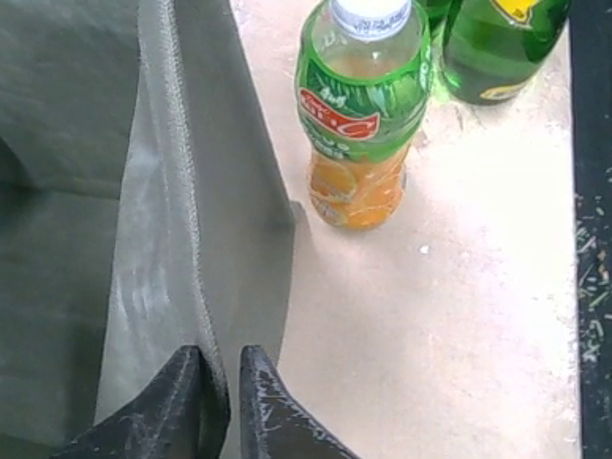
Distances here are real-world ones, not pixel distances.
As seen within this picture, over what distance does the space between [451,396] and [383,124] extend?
20.5cm

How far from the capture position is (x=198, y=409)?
0.411ft

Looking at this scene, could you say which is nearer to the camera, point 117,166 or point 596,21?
point 117,166

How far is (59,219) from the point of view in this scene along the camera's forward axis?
0.442 meters

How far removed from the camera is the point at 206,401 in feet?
0.441

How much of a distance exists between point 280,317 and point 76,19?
0.747ft

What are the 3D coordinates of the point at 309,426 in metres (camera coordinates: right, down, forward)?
(0.000, 0.030, 0.094)

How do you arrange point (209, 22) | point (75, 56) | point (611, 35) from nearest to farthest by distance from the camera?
point (209, 22)
point (75, 56)
point (611, 35)

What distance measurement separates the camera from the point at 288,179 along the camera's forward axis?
1.458 ft

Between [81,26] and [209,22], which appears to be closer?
[209,22]

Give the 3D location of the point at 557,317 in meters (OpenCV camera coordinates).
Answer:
(0.162, 0.057, 0.408)

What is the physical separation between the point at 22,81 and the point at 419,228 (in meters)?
0.265

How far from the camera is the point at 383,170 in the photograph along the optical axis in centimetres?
33.1

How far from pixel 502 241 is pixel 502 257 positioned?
0.036ft

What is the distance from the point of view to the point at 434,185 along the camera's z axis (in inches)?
17.24

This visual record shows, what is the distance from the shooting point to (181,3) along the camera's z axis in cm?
16.4

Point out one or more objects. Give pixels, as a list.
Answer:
- fabric [160, 192]

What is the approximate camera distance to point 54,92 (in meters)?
0.296
